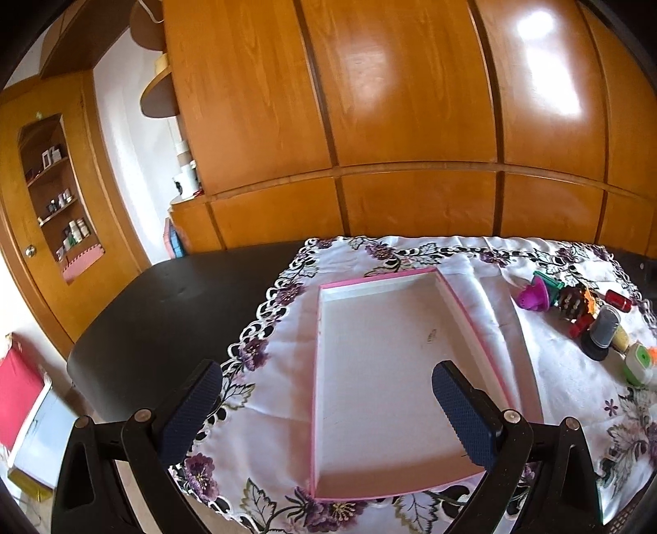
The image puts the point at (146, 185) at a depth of 123cm.
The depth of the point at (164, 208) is 132cm.
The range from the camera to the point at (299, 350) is 33cm.
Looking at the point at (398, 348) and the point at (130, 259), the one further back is the point at (130, 259).
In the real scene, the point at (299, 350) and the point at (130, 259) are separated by 187cm, point to point.
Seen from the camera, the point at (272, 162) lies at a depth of 55cm.
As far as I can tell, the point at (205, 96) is 45cm from the camera.
